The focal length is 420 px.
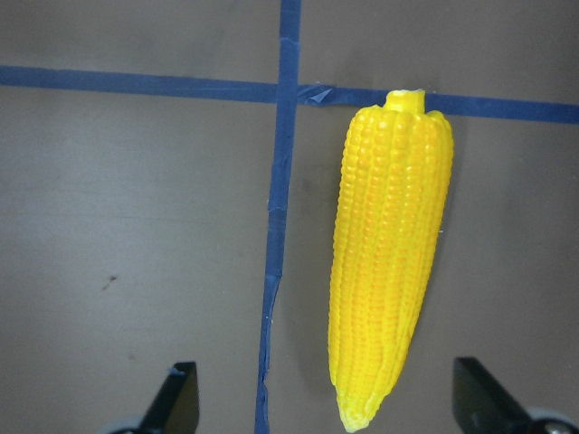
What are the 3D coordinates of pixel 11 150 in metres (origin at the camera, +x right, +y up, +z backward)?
(-0.149, 0.036, -0.223)

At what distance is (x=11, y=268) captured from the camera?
0.24 meters

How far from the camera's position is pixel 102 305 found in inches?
9.73

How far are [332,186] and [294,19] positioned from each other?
0.284 feet

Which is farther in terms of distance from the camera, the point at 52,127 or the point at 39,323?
the point at 39,323

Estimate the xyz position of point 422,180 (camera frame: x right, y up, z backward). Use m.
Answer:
(0.057, 0.016, -0.182)

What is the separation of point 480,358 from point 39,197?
274 mm

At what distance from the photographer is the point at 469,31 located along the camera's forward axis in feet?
0.69

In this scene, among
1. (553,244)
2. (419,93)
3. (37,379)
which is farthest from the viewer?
(37,379)

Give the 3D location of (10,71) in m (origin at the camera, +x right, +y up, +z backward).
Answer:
(-0.143, 0.075, -0.213)

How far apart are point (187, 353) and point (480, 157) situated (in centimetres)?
20.3

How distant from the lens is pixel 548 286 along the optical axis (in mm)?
245

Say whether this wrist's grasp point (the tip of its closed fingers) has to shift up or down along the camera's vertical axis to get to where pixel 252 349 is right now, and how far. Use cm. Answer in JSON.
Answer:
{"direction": "down", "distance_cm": 2.2}

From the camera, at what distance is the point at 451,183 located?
22.9 centimetres

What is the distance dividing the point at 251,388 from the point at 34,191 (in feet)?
0.56

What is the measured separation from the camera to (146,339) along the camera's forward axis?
9.97 inches

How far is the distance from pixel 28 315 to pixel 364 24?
0.25 m

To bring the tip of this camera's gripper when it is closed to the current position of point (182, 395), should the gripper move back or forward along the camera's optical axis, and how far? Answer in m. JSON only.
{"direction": "back", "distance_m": 0.035}

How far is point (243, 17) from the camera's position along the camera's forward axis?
0.678ft

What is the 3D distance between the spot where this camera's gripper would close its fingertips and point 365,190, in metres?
0.08

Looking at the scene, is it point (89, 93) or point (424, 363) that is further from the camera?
point (424, 363)

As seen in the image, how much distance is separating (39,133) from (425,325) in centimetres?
24.1

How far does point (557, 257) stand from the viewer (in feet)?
0.79

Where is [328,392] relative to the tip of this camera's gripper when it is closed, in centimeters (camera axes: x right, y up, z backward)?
(1.2, -5.2, -10.3)

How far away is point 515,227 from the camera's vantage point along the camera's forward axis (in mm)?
236

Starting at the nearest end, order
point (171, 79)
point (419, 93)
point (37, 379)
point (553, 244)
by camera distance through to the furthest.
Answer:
point (419, 93) < point (171, 79) < point (553, 244) < point (37, 379)
